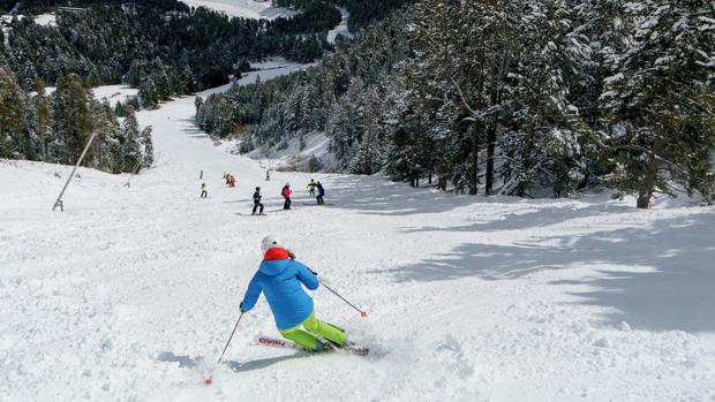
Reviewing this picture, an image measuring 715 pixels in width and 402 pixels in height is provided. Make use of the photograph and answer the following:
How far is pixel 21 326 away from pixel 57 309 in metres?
0.89

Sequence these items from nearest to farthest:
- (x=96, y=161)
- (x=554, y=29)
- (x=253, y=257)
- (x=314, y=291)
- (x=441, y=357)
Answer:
(x=441, y=357)
(x=314, y=291)
(x=253, y=257)
(x=554, y=29)
(x=96, y=161)

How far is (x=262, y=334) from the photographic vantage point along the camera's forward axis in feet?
24.8

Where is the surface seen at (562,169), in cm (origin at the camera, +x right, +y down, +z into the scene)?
(1063, -162, 2442)

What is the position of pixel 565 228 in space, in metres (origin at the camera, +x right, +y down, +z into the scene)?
(6.47, 0.86, 14.62)

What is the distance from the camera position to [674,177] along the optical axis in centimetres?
1758

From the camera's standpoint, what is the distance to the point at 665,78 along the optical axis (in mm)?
16391

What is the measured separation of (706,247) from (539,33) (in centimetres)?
1579

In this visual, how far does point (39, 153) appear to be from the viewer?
72.8 metres

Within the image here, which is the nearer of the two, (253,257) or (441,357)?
(441,357)

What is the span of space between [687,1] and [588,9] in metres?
11.0

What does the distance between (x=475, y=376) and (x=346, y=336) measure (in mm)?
2341

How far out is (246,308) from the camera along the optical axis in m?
6.51

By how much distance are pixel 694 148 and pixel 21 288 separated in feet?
69.4

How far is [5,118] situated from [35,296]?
2066 inches

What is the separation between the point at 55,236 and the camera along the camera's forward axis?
16.0 meters

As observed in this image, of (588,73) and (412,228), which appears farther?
(588,73)

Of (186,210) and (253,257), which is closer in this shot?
(253,257)

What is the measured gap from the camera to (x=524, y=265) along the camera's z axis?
10.6 m

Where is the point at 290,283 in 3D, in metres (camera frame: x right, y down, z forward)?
(-0.91, 1.12, 6.35)

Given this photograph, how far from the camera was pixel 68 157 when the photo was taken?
6794cm

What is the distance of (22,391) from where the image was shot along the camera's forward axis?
18.7 ft

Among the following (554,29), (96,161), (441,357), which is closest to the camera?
(441,357)
